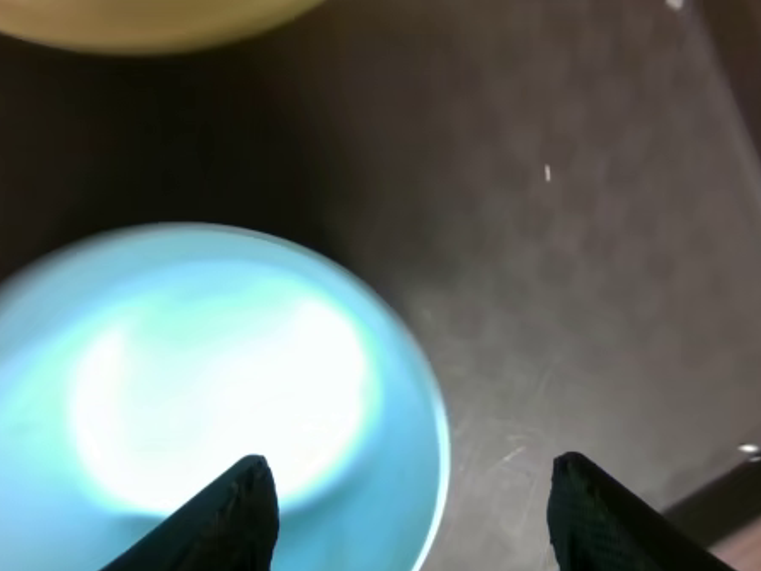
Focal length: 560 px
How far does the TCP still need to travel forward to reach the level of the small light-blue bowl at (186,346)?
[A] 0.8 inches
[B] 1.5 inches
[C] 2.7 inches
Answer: C
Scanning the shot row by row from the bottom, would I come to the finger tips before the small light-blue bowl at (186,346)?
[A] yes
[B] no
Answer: A
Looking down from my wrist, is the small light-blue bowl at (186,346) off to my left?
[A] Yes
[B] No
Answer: A
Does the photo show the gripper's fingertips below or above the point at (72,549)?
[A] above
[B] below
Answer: A
